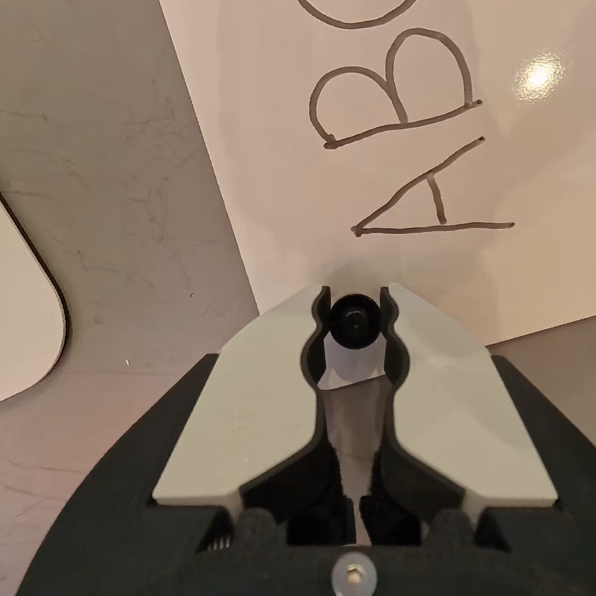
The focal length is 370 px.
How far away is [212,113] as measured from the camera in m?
0.145

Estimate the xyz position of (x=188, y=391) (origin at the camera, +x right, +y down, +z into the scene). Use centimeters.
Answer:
(-2.3, 2.1, 8.6)

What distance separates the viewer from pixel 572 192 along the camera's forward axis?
135 mm

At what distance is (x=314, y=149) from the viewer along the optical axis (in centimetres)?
14.3

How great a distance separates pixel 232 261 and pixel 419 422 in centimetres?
10.1

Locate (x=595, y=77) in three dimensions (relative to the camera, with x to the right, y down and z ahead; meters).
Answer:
(0.112, -0.082, 0.130)

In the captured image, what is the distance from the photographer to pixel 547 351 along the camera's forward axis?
0.142 metres

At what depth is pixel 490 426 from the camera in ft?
0.223

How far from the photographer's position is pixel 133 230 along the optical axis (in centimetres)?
15.3

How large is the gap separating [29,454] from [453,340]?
0.173 m

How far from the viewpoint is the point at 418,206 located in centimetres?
14.1

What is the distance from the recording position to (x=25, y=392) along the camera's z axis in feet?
0.536

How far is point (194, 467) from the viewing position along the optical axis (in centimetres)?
6.9

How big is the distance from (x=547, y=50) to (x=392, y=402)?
144 mm

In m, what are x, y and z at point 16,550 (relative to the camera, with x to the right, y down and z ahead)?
(-0.116, 0.107, 0.171)
